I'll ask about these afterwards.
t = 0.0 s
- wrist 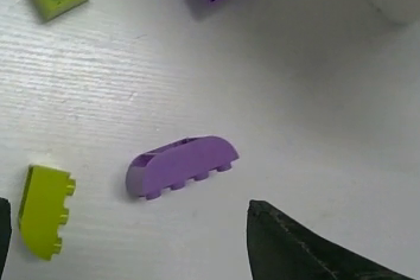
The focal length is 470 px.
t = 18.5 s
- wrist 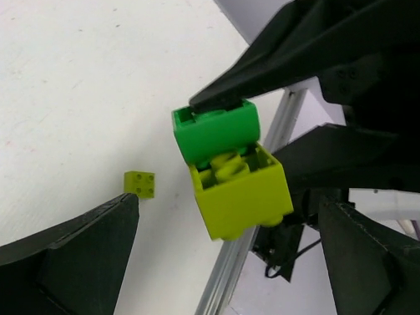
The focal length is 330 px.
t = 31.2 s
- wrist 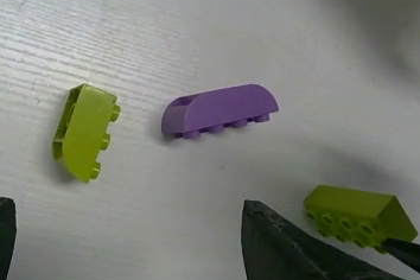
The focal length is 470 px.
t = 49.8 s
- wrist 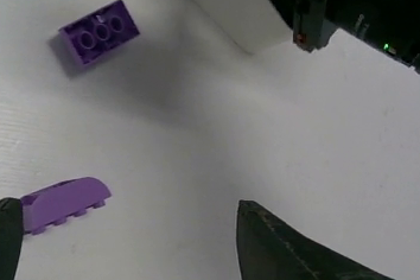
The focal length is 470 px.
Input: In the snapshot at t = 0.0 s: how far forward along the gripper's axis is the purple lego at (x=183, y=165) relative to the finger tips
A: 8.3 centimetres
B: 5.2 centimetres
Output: A: 8.3 centimetres
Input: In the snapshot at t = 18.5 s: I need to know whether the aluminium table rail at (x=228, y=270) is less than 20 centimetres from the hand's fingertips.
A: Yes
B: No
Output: B: No
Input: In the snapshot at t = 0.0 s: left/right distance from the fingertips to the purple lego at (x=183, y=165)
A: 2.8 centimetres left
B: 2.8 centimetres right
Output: B: 2.8 centimetres right
